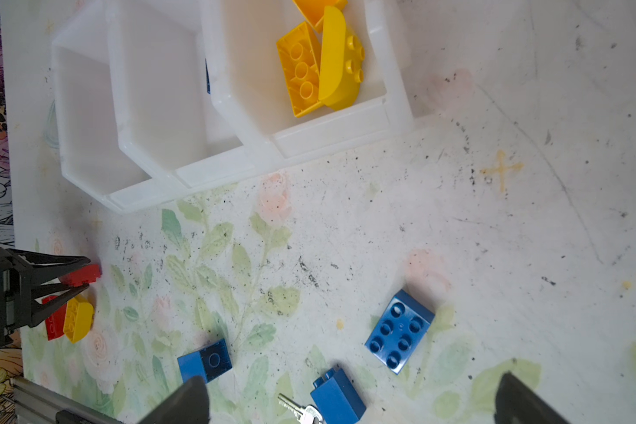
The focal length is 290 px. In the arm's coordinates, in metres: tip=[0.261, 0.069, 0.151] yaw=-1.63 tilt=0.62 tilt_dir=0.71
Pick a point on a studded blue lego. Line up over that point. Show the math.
Studded blue lego: pixel (407, 318)
Going straight down, the gripper lands at: (436, 287)
Gap right in the image ≈ -0.017 m
Gap up in the image ≈ -0.019 m
Image right, in the arm's axes = (cos(yaw), sin(yaw)) = (cos(-1.63), sin(-1.63)) = (-0.059, -0.998)
Image up, in the arm's axes = (-sin(yaw), cos(yaw)) = (0.998, -0.059)
Move = gap right × image right + gap up × image up = -0.017 × (-0.059, -0.998) + (-0.019) × (0.998, -0.059) = (-0.018, 0.018) m
New position = tip + move = (0.261, 0.069) + (-0.018, 0.018) = (0.243, 0.087) m
Distance to move = √((-0.018)² + 0.018²) = 0.025 m
Lined up before moving (within 0.02 m)? 0.025 ≥ 0.02, so no
